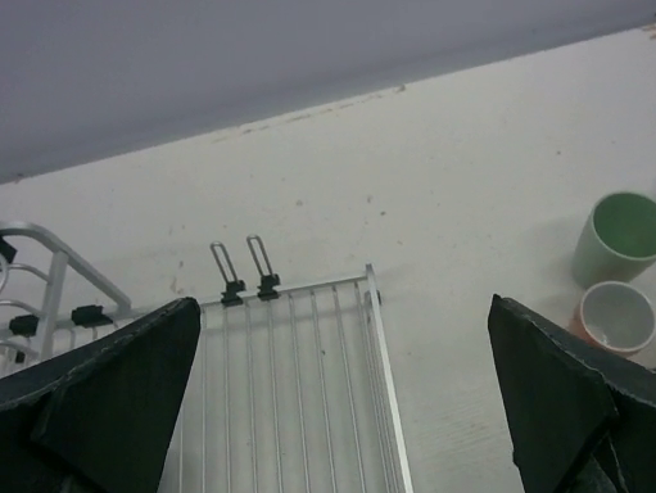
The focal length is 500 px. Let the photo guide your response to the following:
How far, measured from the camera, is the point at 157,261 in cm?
63.5

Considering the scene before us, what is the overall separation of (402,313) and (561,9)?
52.2 cm

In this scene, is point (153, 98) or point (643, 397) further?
point (153, 98)

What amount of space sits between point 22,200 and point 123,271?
207 millimetres

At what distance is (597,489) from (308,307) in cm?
50.6

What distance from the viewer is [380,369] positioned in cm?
53.1

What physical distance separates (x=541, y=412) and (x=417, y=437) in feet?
1.385

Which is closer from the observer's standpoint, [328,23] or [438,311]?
[438,311]

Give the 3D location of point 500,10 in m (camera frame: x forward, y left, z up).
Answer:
(0.692, -0.245, 0.335)

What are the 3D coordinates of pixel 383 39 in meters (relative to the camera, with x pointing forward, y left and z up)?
(0.694, -0.078, 0.289)

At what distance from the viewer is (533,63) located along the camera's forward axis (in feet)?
2.363

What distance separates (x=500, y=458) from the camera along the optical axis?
47.1 cm

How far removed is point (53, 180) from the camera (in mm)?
724

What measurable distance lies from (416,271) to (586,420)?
0.504m

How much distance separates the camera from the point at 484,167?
64.0 cm

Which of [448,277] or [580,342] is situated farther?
[448,277]

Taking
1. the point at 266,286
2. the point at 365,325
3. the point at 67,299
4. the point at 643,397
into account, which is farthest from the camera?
the point at 67,299

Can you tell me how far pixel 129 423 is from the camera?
111 mm

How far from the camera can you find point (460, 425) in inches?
19.33

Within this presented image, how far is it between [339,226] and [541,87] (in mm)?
361

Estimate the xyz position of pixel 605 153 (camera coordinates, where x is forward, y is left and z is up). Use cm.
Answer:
(62.6, -36.3, 12.2)

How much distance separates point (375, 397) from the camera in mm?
517

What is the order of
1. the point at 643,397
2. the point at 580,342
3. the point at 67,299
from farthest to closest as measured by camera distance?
the point at 67,299
the point at 580,342
the point at 643,397
